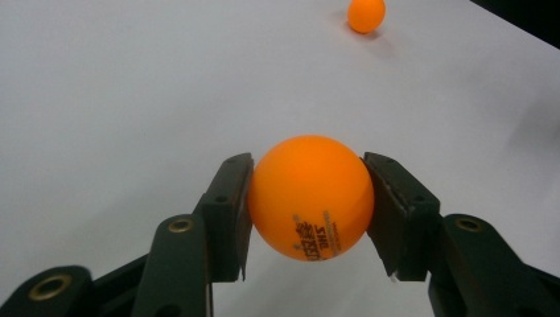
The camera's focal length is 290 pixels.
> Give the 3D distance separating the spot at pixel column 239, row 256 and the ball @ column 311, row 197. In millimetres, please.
around 27 millimetres
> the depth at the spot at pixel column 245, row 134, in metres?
around 0.217 metres
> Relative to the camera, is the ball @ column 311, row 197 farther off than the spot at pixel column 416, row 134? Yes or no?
no
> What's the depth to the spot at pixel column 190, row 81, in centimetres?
around 23.7 centimetres
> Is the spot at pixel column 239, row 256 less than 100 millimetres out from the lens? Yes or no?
yes
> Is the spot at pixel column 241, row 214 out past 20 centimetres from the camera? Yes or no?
no
